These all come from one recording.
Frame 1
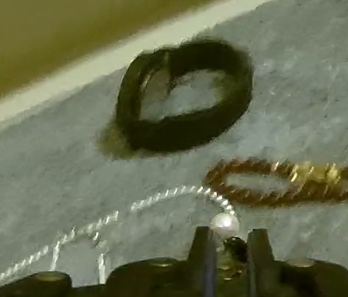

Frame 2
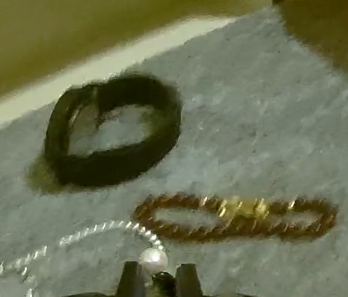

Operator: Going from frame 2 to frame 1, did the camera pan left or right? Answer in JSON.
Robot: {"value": "left"}
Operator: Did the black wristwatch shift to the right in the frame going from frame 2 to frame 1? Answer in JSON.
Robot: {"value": "yes"}
